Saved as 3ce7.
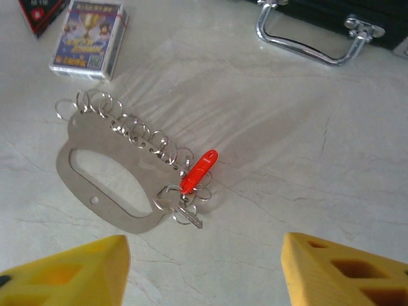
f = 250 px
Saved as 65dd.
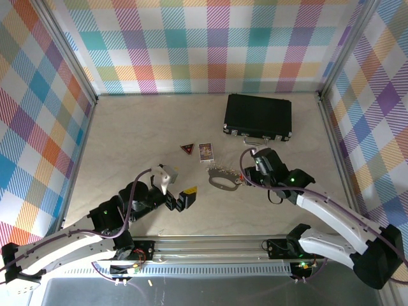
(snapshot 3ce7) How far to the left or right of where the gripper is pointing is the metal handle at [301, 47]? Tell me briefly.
Something like 0.101 m right.
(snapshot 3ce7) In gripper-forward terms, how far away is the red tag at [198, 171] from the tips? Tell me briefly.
Approx. 0.123 m.
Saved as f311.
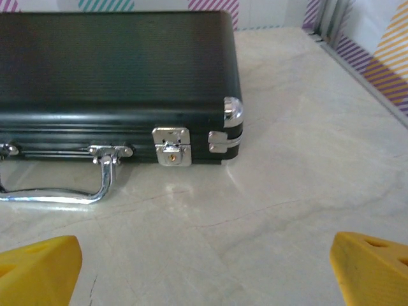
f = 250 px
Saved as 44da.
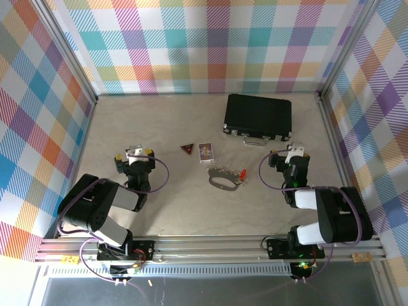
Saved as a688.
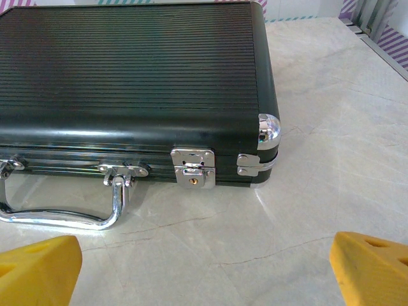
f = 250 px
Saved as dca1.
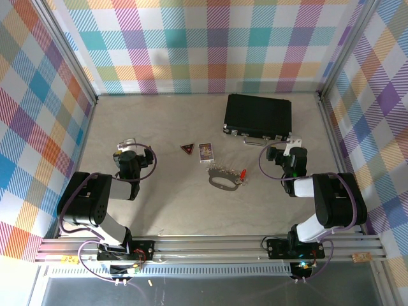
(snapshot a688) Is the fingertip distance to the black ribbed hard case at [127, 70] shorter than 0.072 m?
No
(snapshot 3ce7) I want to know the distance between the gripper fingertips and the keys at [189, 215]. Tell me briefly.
My estimate: 0.140 m.
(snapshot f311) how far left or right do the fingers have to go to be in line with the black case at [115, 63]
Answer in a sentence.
That's 0.077 m left.
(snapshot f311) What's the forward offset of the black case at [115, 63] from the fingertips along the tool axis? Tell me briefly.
About 0.162 m.
